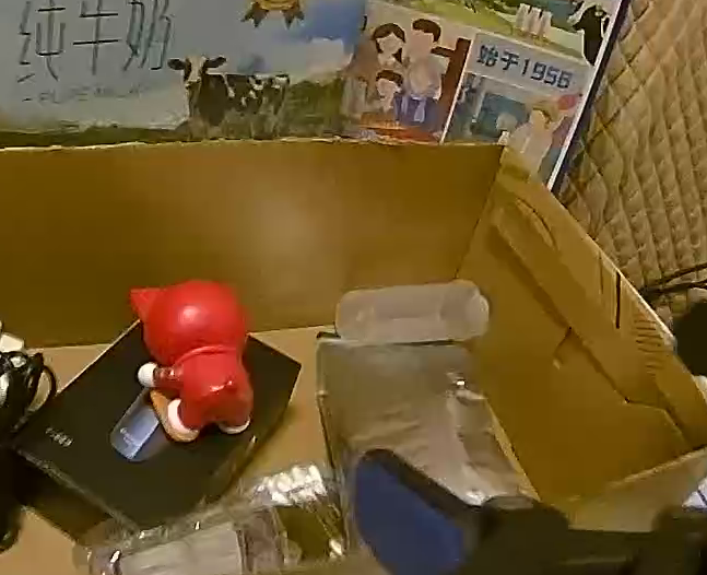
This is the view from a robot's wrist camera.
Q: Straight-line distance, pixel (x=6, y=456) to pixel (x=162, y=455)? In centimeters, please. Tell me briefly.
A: The distance of pixel (x=6, y=456) from pixel (x=162, y=455) is about 7.2 cm.
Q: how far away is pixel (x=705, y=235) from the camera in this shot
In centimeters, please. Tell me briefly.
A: The distance from the camera to pixel (x=705, y=235) is 108.3 cm.
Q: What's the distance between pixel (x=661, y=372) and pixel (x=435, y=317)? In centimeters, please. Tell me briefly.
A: Taking depth into account, pixel (x=661, y=372) and pixel (x=435, y=317) are 16.1 cm apart.
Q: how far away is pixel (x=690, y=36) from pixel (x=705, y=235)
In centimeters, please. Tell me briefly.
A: The segment joining pixel (x=705, y=235) and pixel (x=690, y=36) has a length of 33.2 cm.
